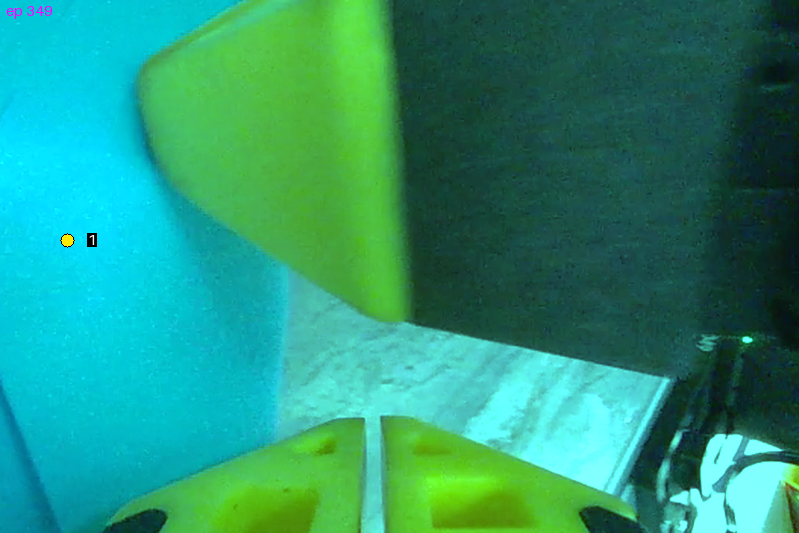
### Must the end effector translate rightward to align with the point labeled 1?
no

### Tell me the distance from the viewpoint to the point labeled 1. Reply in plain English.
Looks like 2.9 inches.

